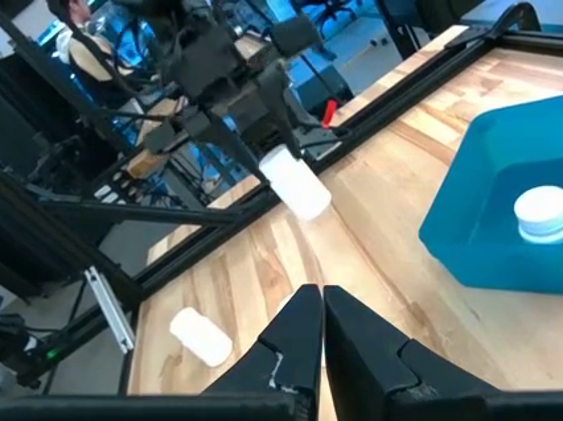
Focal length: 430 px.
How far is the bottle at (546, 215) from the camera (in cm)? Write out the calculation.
Actual size ~ 4.4 cm
Edges: (539, 186), (553, 242)
Size in pixels = sqrt((553 - 539)**2 + (242 - 186)**2) = 58 px
Depth = focal length * actual size / size in pixels = 430 * 4.4 / 58 = 32.6 cm
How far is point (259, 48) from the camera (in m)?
0.373
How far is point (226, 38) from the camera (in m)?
0.332
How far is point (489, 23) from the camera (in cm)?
68.2
